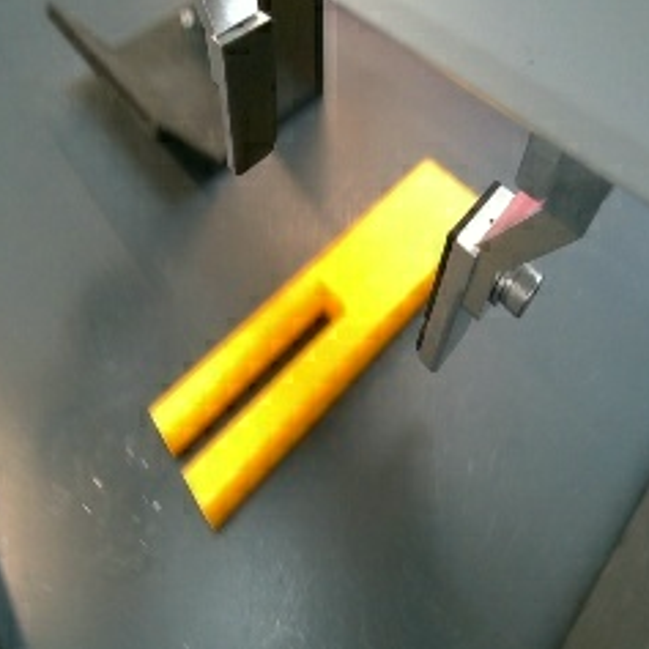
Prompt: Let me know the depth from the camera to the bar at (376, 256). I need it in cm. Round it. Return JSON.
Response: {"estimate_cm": 18}

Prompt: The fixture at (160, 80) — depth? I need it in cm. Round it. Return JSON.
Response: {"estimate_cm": 25}

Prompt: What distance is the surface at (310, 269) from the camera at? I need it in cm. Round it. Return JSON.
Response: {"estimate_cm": 18}

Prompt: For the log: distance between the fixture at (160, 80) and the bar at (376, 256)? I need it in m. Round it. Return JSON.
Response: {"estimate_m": 0.17}

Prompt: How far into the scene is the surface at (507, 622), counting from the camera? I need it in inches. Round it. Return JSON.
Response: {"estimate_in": 5}

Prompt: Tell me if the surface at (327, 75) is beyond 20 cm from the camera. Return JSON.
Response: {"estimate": true}

